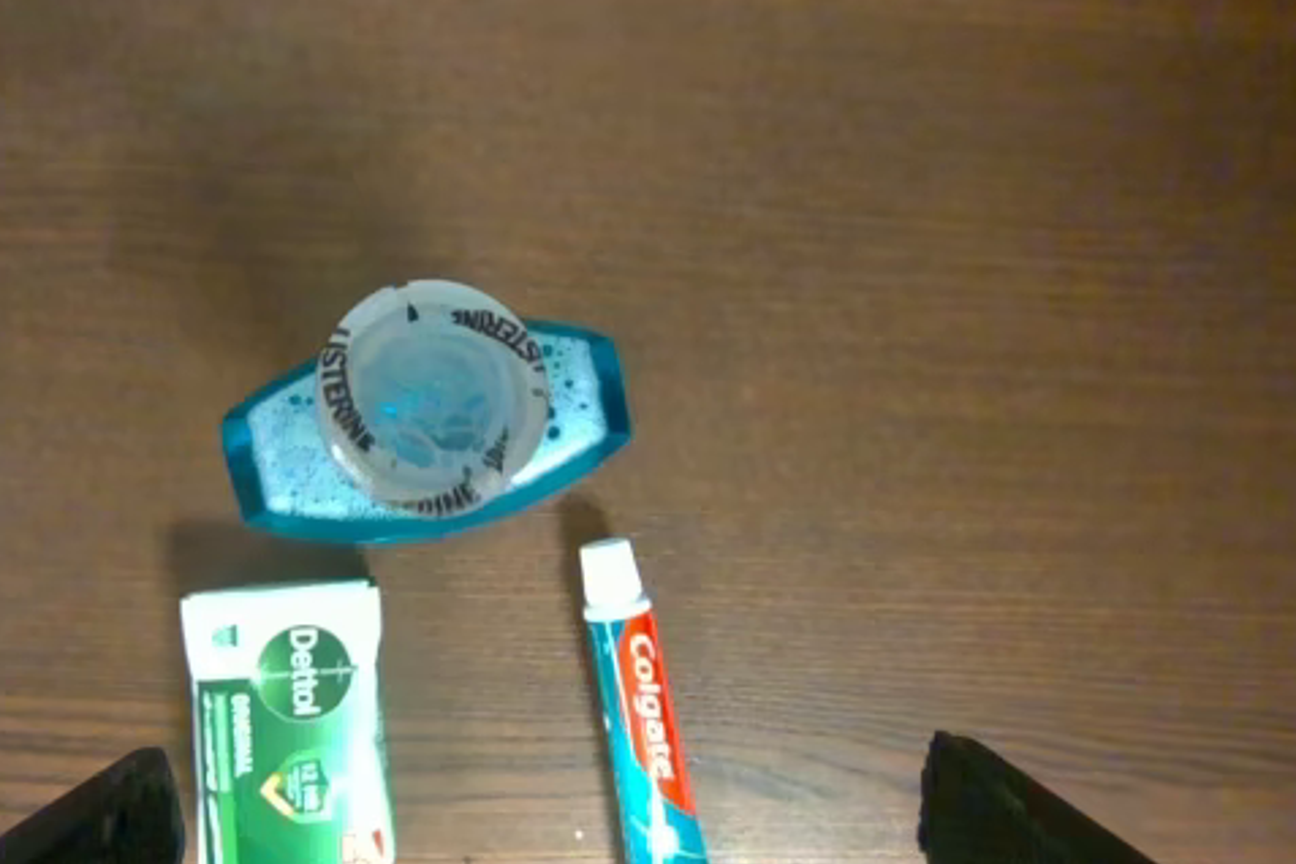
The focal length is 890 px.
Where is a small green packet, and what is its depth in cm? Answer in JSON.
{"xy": [283, 642], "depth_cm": 25.9}
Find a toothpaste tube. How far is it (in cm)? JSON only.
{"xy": [656, 808], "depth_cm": 28.0}
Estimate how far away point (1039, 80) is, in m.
0.318
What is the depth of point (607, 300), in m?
0.299
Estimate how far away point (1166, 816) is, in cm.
31.8
